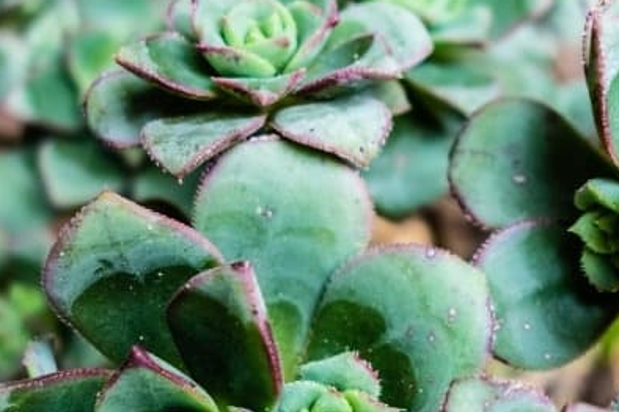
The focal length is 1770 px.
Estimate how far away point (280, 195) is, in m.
0.292
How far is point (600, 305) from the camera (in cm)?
30.5
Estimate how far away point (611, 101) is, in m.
0.286
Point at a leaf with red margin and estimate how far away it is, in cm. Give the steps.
Location: (123, 274)
Edge pixels: (82, 334), (164, 217)
Span in the image = √((164 - 82)² + (334 - 217)²) = 143 px
Physical span ≈ 2.2 cm
Distance from the camera = focal length × physical span / span in the image = 1770 × 2.2 / 143 = 27.2 cm
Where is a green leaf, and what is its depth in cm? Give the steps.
Location: (285, 228)
Edge pixels: (263, 140), (300, 360)
Span in the image = √((300 - 263)² + (360 - 140)²) = 223 px
Physical span ≈ 3.7 cm
Distance from the camera = focal length × physical span / span in the image = 1770 × 3.7 / 223 = 29.4 cm
